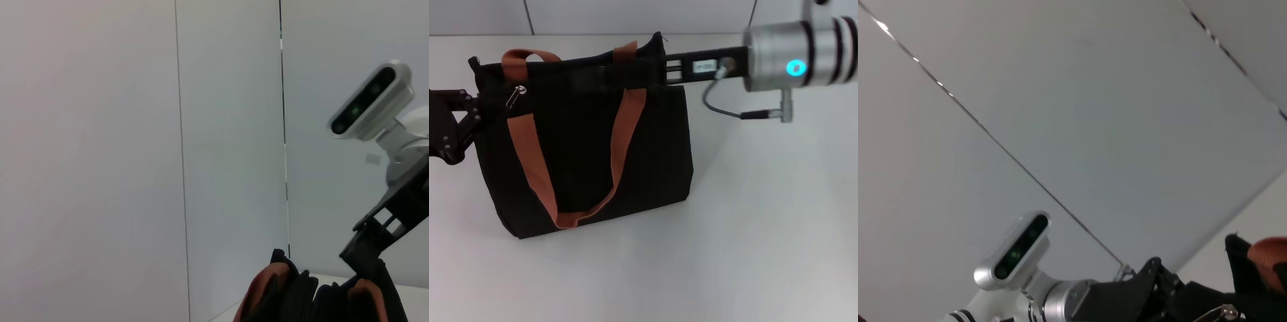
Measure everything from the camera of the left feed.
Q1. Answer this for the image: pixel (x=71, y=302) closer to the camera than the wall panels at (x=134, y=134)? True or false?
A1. true

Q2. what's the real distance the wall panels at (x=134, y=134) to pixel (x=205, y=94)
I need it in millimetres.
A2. My estimate is 185 mm.

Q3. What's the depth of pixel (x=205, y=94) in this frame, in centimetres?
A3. The depth is 67.7 cm.

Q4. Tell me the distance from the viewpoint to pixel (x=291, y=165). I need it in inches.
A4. Pixel (x=291, y=165) sits about 38.1 in away.

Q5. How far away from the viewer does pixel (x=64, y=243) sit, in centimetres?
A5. 44.5 cm.

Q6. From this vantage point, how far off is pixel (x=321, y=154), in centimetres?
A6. Estimated at 92.9 cm.

